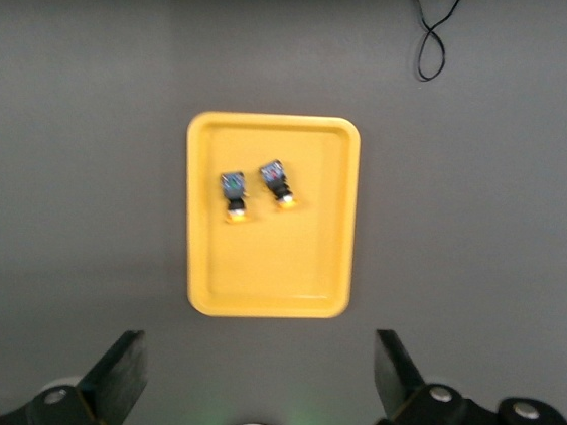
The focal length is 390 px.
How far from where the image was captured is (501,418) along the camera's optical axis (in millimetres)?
101

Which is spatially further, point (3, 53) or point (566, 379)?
point (566, 379)

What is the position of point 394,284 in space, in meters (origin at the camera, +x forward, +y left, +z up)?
(0.694, -0.196, -0.127)

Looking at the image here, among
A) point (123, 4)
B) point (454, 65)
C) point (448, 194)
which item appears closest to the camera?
point (123, 4)

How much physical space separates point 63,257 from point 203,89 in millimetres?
372

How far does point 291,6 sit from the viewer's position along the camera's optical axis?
587 mm

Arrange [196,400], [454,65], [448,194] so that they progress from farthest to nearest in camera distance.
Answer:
1. [196,400]
2. [448,194]
3. [454,65]

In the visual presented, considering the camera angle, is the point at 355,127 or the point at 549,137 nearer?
the point at 355,127

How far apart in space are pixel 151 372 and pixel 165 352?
0.048 metres

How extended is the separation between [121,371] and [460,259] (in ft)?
2.198

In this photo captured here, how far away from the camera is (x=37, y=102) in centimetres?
60.3

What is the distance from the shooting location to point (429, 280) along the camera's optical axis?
0.695 meters

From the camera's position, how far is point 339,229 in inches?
25.72

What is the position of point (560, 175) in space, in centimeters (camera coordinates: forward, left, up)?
(66.2, -47.2, 6.3)

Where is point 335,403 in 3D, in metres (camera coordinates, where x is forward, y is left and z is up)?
(0.742, -0.099, -0.362)

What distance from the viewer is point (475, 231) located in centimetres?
67.8

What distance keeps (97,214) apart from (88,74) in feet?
0.735

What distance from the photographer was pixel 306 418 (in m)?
0.747

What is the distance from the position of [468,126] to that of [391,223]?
0.202 metres

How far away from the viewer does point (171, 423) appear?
0.738 m

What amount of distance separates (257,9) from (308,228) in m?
0.355

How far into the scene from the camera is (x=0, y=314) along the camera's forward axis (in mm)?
677

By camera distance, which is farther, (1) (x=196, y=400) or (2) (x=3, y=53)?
(1) (x=196, y=400)
